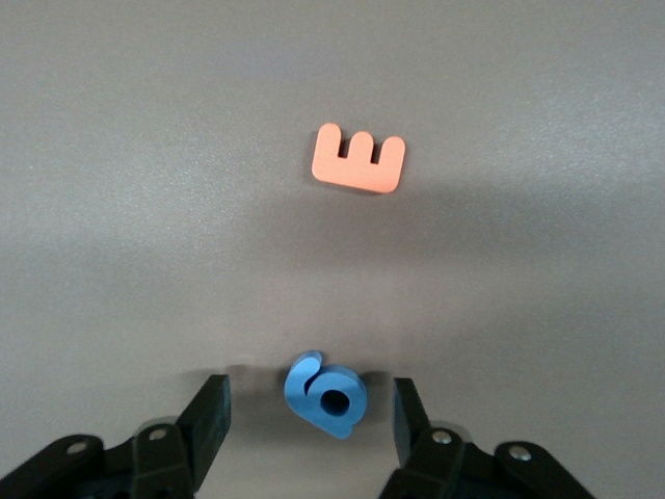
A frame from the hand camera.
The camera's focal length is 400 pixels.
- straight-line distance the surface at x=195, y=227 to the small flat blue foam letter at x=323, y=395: 8 centimeters
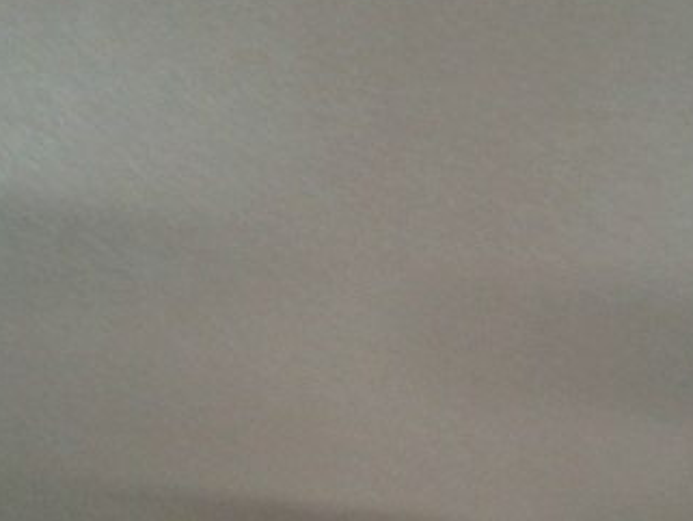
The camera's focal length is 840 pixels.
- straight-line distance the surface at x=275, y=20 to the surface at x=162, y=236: 6 centimeters
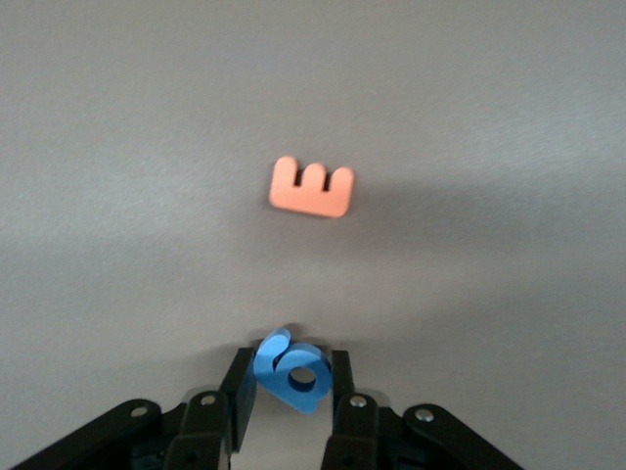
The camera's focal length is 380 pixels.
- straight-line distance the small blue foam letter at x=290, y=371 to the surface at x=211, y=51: 14 centimeters
